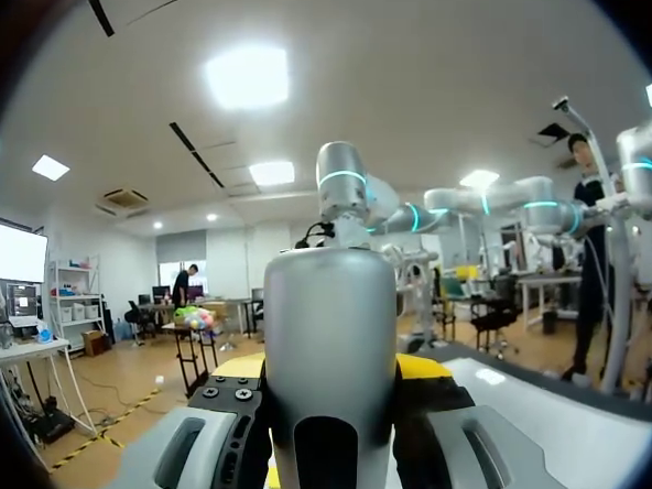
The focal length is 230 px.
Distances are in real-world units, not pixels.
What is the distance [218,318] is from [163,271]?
140.16 inches

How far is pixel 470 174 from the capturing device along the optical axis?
3487 millimetres

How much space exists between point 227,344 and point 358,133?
3.95 meters

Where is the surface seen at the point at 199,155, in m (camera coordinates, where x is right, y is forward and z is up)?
(-1.524, 2.382, 1.082)

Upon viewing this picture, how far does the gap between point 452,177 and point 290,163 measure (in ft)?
9.42

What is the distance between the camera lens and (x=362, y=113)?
2.10m

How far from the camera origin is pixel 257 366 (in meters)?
0.08

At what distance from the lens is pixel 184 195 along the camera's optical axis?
3353 mm

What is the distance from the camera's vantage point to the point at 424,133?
2426mm

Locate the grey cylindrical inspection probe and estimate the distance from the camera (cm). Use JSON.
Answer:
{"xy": [332, 303], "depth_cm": 7.2}

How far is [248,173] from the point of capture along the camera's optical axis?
10.218 feet

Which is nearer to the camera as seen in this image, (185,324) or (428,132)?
(185,324)

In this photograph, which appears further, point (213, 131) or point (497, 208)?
point (213, 131)

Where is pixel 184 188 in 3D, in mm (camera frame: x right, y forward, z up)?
(-2227, 3119, 895)

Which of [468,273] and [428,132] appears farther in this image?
[468,273]

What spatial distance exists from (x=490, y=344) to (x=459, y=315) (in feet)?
4.17

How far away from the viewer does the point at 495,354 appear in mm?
1832

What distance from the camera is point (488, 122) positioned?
199.6cm
